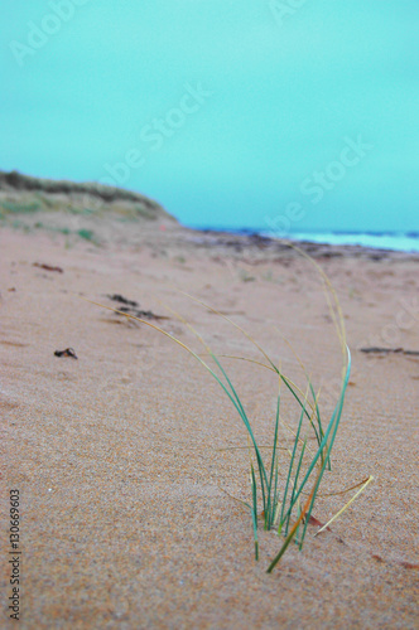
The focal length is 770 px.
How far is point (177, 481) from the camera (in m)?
1.672
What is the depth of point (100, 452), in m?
1.742
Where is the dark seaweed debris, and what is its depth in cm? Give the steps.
Location: (133, 308)
Edge pixels: (107, 295), (168, 318)
Size in the image = √((168 − 107)² + (318 − 295)²) = 65 px
True size ≈ 25.0 cm
Distance from the camera = focal length × true size ÷ size in the image = 770 × 25.0 ÷ 65 = 296.2 cm
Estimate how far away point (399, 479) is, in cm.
175.7
